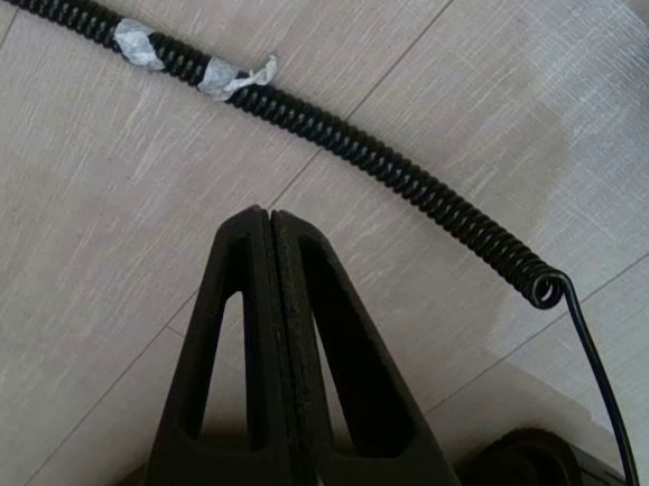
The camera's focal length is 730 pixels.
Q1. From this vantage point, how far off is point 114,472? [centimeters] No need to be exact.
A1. I'd estimate 65 centimeters.

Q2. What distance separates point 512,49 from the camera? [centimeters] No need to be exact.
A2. It's about 41 centimeters away.

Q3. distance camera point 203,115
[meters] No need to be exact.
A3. Looks like 0.45 meters.

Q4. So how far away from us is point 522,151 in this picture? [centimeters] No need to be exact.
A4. Roughly 44 centimeters.

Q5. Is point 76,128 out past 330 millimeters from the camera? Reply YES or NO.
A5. YES

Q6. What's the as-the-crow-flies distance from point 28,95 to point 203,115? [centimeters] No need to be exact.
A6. Around 12 centimeters, point to point.

